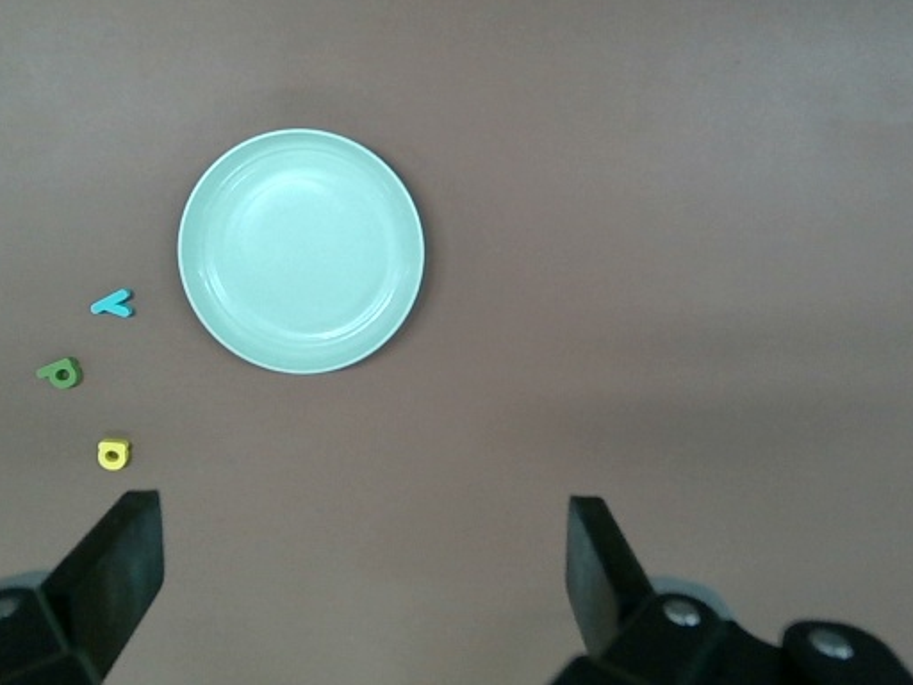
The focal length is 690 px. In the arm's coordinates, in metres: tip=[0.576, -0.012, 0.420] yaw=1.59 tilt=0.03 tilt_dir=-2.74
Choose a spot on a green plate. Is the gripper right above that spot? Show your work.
Green plate: pixel (302, 248)
Spot straight below the gripper: (404, 290)
Offset right in the image ≈ -0.084 m
Offset up in the image ≈ 0.035 m
Image right, in the arm's axes = (cos(yaw), sin(yaw)) = (cos(1.59), sin(1.59)) = (-0.019, 1.000)
Image up, in the arm's axes = (-sin(yaw), cos(yaw)) = (-1.000, -0.019)
Move = offset right · image right + offset up · image up = -0.084 · (-0.019, 1.000) + 0.035 · (-1.000, -0.019) = (-0.033, -0.085) m
New position = tip + move = (0.576, -0.012) + (-0.033, -0.085) = (0.543, -0.097) m
Length of the move = √((-0.033)² + (-0.085)²) = 0.091 m
Lined up (within 0.02 m)? 0.091 ≥ 0.02, so no
